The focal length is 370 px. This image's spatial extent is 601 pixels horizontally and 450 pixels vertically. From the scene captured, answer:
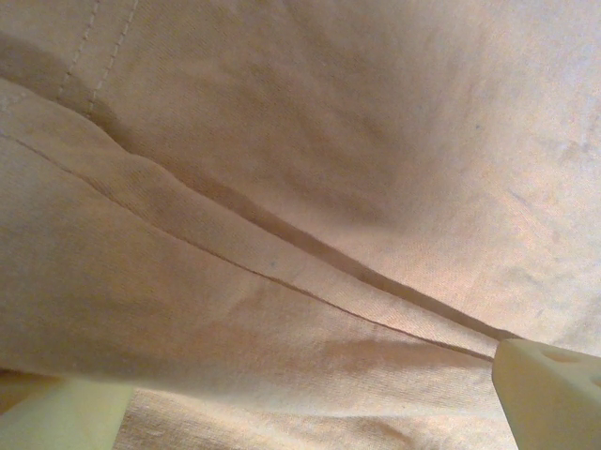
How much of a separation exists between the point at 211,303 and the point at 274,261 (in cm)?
2.1

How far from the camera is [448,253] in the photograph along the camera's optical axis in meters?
0.137

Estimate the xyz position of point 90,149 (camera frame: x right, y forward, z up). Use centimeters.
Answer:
(-5.0, 8.5, 1.8)

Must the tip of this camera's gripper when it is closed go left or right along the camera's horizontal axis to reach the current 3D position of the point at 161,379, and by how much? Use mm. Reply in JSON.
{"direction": "left", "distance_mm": 38}

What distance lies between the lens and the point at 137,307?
0.088 m

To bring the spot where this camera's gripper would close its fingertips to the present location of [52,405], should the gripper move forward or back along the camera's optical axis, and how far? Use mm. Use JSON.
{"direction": "back", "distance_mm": 26}

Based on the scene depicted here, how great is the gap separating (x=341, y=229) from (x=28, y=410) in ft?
0.280

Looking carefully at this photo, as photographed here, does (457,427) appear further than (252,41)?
Yes

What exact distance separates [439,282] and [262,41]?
0.102 meters

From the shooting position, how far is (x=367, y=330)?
124 mm

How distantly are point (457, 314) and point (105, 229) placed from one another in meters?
0.128

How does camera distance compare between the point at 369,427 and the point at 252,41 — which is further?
the point at 369,427

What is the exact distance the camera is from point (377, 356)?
12.5 cm

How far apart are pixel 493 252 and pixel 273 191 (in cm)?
9.8

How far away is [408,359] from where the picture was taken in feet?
0.429

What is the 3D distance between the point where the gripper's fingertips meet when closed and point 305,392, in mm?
25

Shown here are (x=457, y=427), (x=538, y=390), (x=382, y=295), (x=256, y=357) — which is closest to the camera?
(x=538, y=390)

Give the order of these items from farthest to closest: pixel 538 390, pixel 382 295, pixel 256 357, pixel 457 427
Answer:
pixel 457 427, pixel 382 295, pixel 256 357, pixel 538 390

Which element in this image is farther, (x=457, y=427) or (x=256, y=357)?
(x=457, y=427)

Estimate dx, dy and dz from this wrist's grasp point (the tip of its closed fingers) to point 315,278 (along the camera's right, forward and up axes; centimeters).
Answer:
(0.2, 2.0, 1.8)

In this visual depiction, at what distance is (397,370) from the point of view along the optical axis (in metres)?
0.128

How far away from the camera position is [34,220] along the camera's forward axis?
3.15 inches

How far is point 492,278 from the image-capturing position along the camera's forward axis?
150 mm

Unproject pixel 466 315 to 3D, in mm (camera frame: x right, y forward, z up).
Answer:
(66, 147, -36)

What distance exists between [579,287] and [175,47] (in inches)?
8.02

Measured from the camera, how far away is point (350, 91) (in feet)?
0.353

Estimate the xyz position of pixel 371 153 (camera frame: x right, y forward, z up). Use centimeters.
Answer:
(2.1, 11.4, 2.3)
